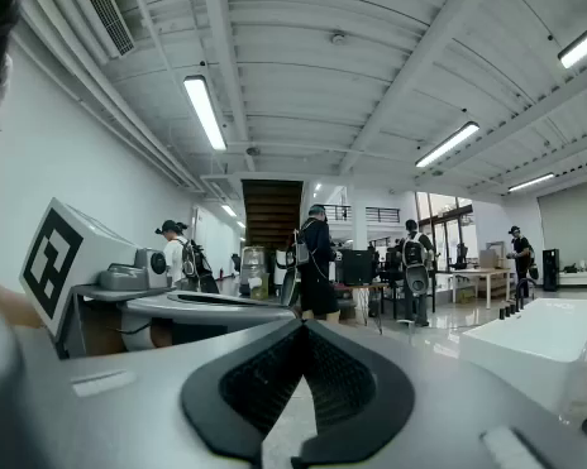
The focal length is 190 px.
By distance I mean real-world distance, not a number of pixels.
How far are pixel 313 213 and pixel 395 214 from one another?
3799 millimetres

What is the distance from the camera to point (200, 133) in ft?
7.41

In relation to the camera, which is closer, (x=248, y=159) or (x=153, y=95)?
(x=153, y=95)

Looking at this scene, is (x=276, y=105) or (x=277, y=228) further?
(x=277, y=228)

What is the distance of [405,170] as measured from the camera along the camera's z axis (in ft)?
10.05

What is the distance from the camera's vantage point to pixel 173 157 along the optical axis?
2.29 meters

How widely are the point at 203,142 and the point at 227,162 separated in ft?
2.05

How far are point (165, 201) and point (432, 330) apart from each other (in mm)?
4514

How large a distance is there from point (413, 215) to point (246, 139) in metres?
4.68

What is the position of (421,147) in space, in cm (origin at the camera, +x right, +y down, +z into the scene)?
(187.2, -130.3, 230.0)

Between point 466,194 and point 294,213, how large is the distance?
400.9 cm

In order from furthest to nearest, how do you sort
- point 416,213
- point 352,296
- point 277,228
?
point 416,213
point 277,228
point 352,296

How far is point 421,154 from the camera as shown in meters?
2.49

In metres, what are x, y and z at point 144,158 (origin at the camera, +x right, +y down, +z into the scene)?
(-2.134, -1.072, 2.265)

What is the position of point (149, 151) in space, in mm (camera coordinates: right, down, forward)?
(-1829, -1046, 2011)

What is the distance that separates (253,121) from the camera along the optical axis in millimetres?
2117

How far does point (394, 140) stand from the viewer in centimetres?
227.8

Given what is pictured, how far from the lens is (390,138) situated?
2.24 meters

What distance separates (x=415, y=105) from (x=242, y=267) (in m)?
3.80

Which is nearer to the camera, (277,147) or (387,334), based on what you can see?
(387,334)

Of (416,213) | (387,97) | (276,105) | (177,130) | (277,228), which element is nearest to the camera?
(387,97)

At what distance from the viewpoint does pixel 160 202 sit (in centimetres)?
276.9

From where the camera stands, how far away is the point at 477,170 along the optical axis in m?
2.54
